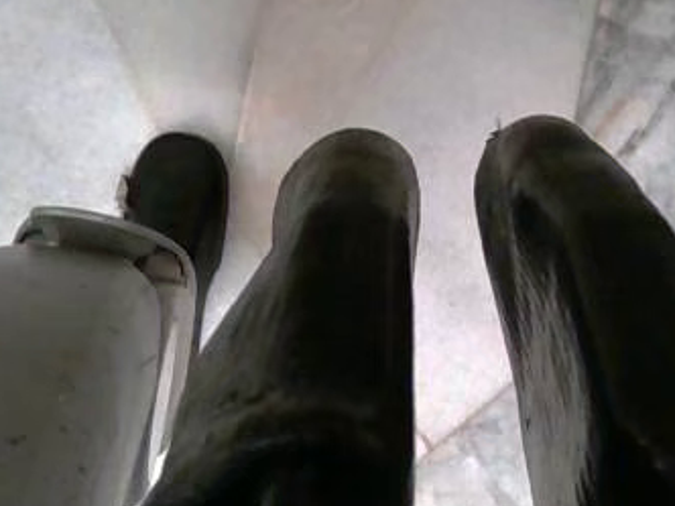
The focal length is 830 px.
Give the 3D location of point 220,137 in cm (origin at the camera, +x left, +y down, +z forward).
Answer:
(8.7, -8.8, 64.2)

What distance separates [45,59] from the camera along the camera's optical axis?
24.98 inches

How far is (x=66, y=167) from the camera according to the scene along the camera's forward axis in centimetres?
64.4

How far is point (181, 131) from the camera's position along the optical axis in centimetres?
64.1

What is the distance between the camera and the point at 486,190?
9.6 centimetres

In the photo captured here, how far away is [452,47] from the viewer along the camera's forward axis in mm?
639

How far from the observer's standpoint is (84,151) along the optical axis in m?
0.642

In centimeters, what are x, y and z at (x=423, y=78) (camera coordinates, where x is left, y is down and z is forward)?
(-6.8, -13.6, 64.0)

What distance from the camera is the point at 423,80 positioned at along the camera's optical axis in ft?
2.100

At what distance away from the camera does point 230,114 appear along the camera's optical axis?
2.098 ft

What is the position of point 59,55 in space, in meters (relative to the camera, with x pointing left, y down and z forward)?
(0.202, -0.145, 0.634)

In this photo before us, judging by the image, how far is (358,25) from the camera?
2.079 feet
